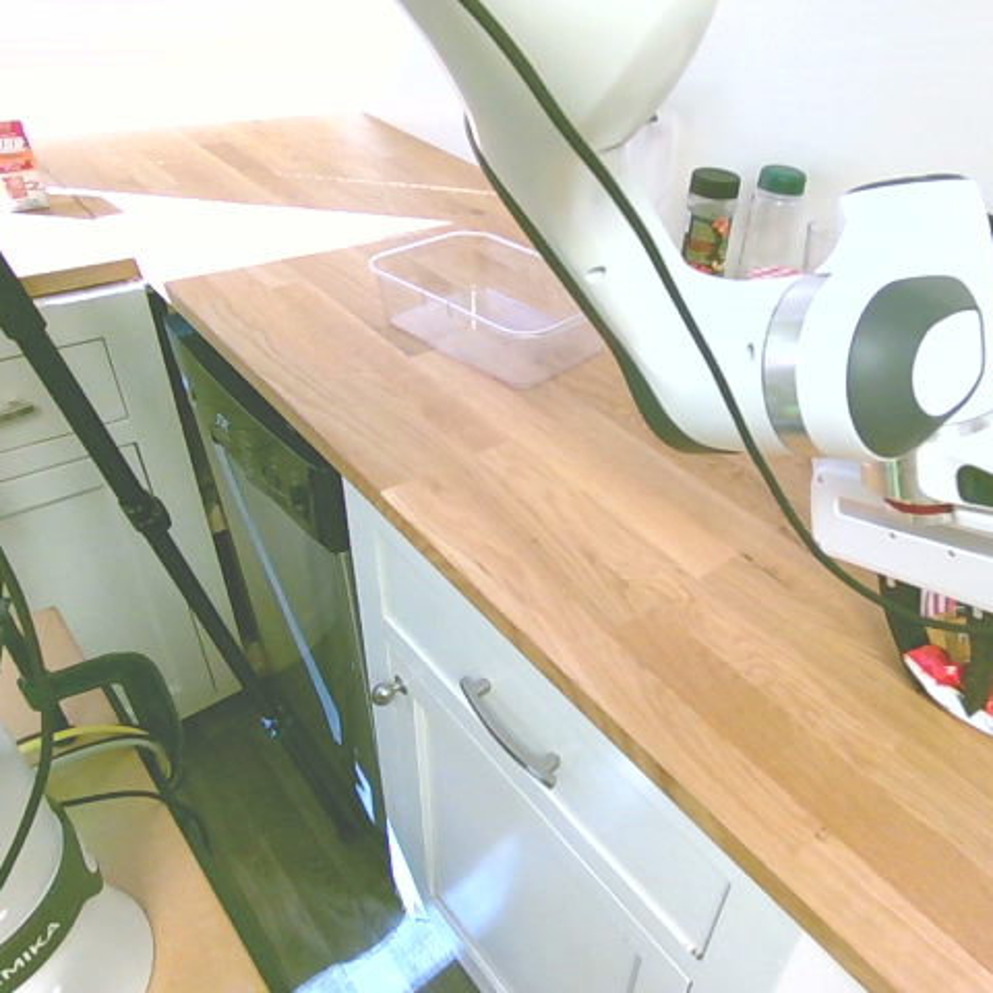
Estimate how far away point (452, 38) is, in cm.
25.8
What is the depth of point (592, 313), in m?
0.420
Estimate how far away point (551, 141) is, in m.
0.291
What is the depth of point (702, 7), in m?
0.256
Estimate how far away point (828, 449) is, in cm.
39.8
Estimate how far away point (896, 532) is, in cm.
52.6
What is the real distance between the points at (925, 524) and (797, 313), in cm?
19.3
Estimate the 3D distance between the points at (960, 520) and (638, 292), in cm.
23.5
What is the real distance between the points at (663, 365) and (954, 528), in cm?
20.8
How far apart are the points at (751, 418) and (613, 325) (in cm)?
8.7
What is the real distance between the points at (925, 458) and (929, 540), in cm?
7.4
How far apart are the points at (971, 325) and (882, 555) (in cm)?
19.8
